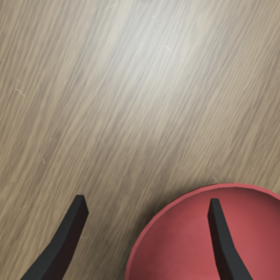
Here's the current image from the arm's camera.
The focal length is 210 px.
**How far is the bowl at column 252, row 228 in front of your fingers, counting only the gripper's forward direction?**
1.9 in.

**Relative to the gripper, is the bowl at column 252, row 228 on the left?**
No.

